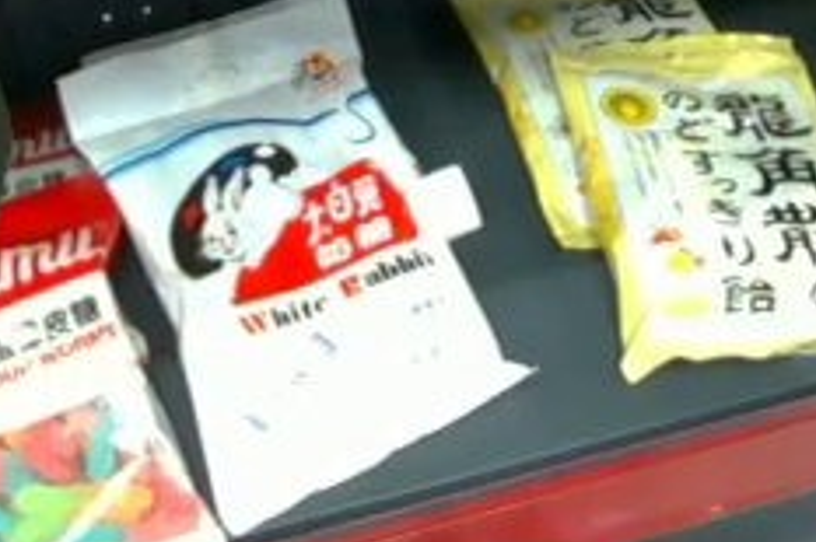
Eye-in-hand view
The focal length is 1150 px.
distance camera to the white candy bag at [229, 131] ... 518 mm
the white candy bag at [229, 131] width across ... 125 mm
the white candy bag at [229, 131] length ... 212 mm
